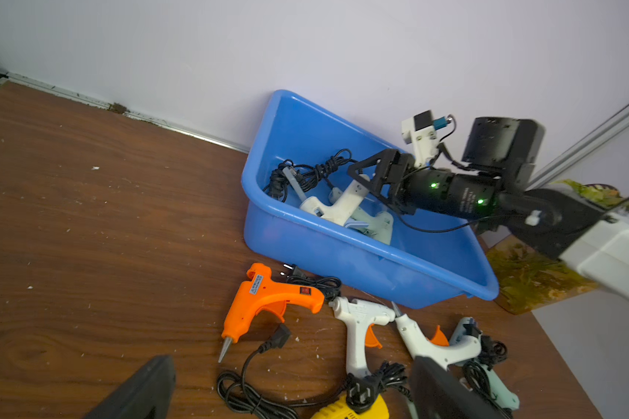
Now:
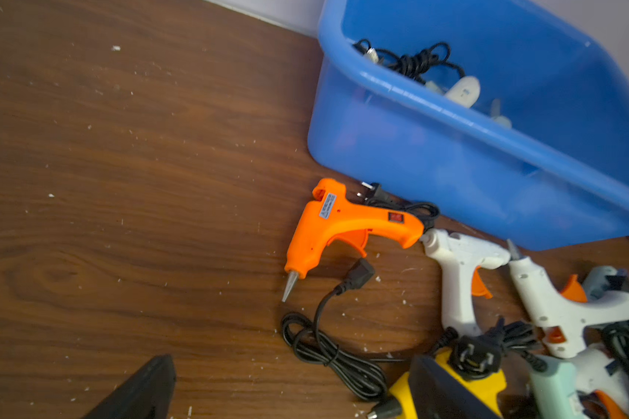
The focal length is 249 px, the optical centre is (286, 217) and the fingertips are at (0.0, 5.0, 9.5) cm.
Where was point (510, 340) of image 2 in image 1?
[387, 378]
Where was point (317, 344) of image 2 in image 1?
[244, 395]
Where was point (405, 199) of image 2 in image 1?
[318, 275]
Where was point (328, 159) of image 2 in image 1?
[259, 248]
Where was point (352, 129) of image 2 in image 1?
[271, 231]
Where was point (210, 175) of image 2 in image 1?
[165, 264]
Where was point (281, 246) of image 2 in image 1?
[220, 318]
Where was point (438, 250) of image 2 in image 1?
[341, 313]
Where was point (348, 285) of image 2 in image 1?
[269, 345]
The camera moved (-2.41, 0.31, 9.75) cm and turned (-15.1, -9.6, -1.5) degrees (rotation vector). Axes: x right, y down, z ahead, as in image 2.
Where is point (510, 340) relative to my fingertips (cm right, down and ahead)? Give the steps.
Same point in image 1: (387, 378)
Lens distortion: small
With the camera's turn undone = (387, 378) rotated by (15.1, 9.6, 1.5) degrees = (419, 308)
Shift in x = 419 - 510 = -91 px
Pixels from centre = 419 - 286 = 133 px
Depth = (focal length * move right - pixels from centre * move ahead) / shift = (249 * (-2.41) - 133 * 9.75) / (-91) = (-600.09 - 1296.75) / (-91) = -1896.84 / (-91) = 20.8 cm
Right of the camera ~ 18.7 cm
Down from the camera ~ 9.6 cm
From the fingertips = (right, down, depth) - fingertips = (18.7, 9.6, 20.8) - (0.0, 5.0, 9.5) = (18.7, 4.6, 11.3) cm
Between the fingers? no
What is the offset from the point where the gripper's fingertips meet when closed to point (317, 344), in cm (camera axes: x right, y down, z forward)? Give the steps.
Same point in image 1: (244, 395)
Lens distortion: small, but non-square pixels can throw off triangulation
Estimated depth ~ 19.0 cm
Right of the camera ~ 2.3 cm
Down from the camera ~ 9.0 cm
From the fingertips = (right, down, depth) - fingertips = (2.3, 9.0, 19.0) - (0.0, 5.0, 9.5) = (2.3, 4.0, 9.5) cm
Between the fingers? no
